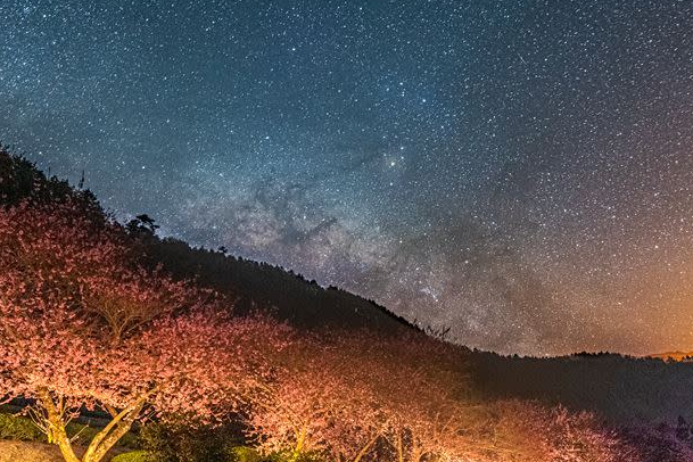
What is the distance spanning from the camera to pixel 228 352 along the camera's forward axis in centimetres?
2413

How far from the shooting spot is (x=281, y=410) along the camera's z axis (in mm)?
26003

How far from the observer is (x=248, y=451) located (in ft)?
99.6

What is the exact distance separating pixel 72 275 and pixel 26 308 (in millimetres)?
3067

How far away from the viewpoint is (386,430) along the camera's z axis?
3184cm

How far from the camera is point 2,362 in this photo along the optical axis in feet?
66.4

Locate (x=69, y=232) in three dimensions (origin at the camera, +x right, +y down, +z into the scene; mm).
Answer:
(-11803, 80, 21913)

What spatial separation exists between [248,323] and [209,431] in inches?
371

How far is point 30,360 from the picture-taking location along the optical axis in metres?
18.1

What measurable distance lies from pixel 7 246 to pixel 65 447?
8142 mm

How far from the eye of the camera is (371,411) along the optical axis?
28.9 meters

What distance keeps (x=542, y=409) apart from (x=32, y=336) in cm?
3819

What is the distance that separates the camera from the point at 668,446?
172ft

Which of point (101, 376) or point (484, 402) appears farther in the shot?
point (484, 402)

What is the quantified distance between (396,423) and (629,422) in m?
49.3

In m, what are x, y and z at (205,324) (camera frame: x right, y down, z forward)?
(-6.53, 4.36, 24.00)

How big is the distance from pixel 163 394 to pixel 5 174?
621 inches

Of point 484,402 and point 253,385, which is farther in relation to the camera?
point 484,402

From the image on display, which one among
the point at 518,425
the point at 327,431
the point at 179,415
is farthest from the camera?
the point at 518,425

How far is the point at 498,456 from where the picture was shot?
33662 millimetres

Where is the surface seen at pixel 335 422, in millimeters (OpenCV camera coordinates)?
(-695, 11310, 30853)

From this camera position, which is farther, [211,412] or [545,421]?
[545,421]

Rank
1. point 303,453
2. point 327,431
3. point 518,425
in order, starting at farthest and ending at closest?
1. point 518,425
2. point 327,431
3. point 303,453
